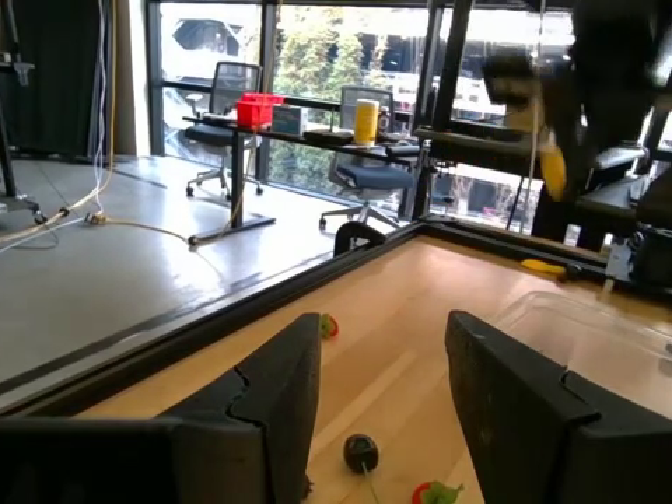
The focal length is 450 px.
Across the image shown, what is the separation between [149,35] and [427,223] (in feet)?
14.283

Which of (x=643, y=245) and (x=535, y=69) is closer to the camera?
(x=535, y=69)

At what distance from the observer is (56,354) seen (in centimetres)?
163.8

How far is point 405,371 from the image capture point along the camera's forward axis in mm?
403

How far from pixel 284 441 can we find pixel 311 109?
3.609 m

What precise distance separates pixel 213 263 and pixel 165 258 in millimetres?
269

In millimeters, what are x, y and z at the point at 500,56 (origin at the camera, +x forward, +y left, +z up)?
(369, -135, 160)

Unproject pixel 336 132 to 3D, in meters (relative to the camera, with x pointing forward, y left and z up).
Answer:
(2.295, -0.003, 0.604)

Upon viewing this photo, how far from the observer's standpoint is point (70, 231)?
8.931 feet

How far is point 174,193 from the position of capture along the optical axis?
3.632 metres

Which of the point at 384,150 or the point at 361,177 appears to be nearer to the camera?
the point at 384,150

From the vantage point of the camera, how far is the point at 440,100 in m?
1.088

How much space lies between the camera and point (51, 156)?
3968 mm

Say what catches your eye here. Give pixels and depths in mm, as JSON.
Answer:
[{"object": "tupperware", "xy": [619, 349], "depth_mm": 469}]

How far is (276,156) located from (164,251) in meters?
1.426

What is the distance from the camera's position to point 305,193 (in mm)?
3662

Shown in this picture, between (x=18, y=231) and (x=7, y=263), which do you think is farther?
(x=18, y=231)

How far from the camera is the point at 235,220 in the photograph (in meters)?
3.086
